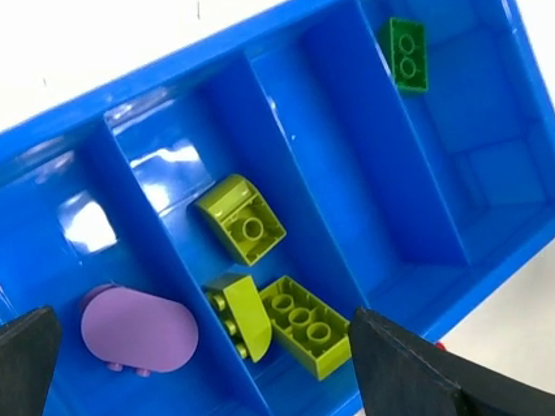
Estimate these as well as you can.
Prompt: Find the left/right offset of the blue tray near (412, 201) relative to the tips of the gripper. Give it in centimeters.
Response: Right: 13.2 cm.

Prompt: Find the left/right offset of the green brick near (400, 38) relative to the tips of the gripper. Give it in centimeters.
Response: Right: 12.9 cm.

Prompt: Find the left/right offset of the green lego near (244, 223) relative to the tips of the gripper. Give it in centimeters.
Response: Right: 1.9 cm.

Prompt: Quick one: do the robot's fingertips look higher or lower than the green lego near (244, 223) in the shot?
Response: Lower.

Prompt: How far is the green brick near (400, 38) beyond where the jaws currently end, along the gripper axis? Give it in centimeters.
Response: 25.4 cm.

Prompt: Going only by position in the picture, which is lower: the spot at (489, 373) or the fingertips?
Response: The spot at (489, 373).

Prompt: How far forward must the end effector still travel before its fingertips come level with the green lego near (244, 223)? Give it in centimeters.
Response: 12.6 cm.

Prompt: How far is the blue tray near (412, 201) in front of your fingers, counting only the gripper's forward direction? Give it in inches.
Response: 6.4 in.

